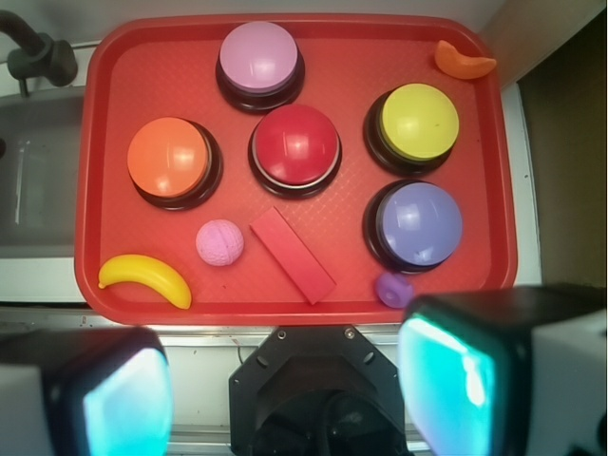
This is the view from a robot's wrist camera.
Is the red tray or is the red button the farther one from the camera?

red tray

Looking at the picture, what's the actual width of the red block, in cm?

2.9

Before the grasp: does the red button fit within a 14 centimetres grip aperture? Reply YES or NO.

YES

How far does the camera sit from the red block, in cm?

28.1

